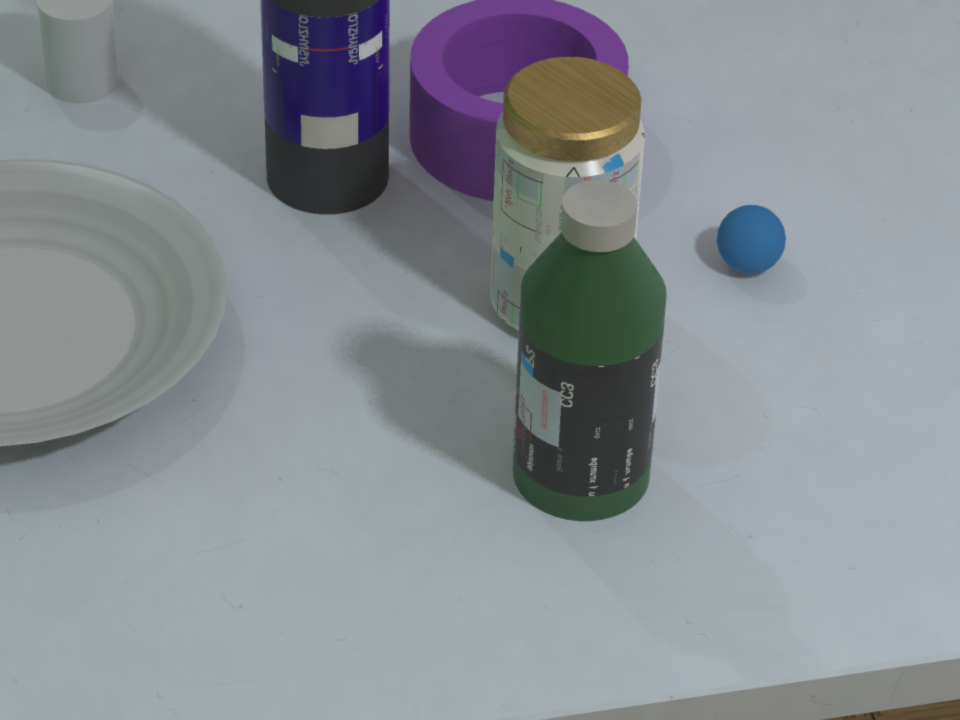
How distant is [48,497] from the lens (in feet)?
3.885

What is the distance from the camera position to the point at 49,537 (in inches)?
45.92

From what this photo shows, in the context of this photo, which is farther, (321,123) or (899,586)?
(321,123)

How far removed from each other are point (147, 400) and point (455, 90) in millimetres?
238

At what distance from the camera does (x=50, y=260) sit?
1.295 metres

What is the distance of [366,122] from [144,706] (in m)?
0.334

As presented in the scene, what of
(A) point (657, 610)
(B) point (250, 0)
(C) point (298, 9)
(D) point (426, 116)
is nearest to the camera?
(A) point (657, 610)

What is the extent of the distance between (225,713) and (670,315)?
0.311m

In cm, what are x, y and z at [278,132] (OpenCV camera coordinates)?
(-9.6, -10.8, 131.1)

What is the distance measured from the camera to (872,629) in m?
1.139

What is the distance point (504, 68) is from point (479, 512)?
30.4 centimetres

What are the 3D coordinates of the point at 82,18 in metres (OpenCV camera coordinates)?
(-0.196, -0.168, 1.361)

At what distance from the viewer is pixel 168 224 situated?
4.240ft

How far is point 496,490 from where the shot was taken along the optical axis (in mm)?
1194

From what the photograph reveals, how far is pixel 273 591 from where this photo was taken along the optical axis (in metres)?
1.147

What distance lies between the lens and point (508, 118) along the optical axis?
3.939 feet

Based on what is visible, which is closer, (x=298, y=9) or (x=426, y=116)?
(x=298, y=9)
